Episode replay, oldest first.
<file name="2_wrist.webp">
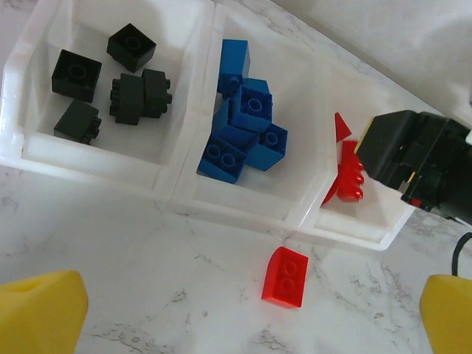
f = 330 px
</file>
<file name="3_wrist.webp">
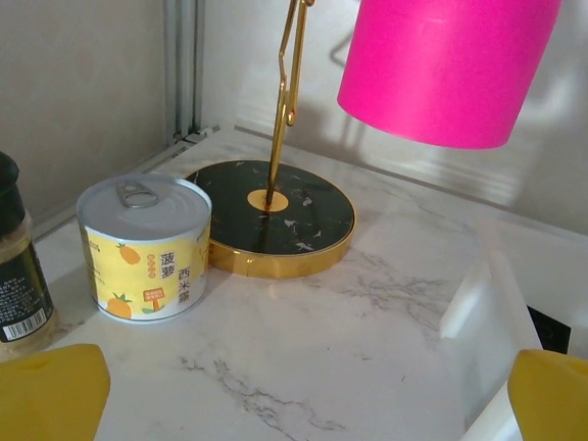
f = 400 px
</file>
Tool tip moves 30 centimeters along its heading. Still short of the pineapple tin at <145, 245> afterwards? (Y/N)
N.
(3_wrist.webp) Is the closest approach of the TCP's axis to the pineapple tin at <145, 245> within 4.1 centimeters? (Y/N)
N.
